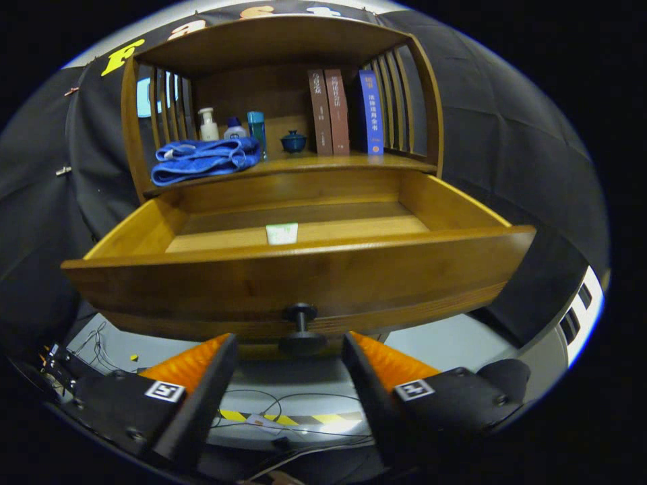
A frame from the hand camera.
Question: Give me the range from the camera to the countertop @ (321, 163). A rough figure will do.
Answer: 0.34 m

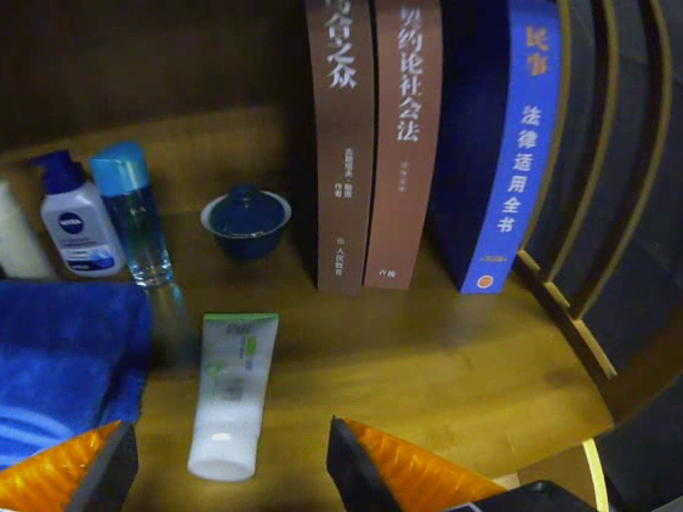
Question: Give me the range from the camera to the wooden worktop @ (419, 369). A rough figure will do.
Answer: 0.27 m

